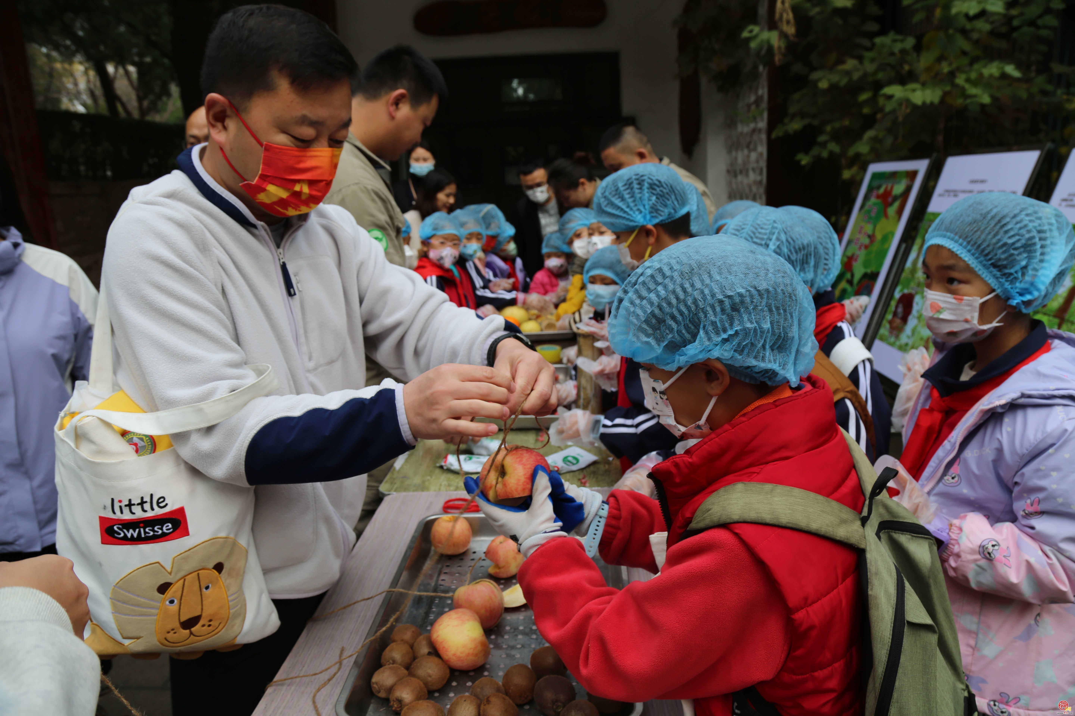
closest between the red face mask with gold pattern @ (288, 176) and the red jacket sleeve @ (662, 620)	red jacket sleeve
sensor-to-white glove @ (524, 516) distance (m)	1.000
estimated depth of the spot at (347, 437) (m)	0.924
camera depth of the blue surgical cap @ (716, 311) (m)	0.866
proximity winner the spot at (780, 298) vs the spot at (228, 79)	spot at (780, 298)
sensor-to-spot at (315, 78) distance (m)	1.043
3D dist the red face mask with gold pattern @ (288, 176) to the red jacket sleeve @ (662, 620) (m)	0.742
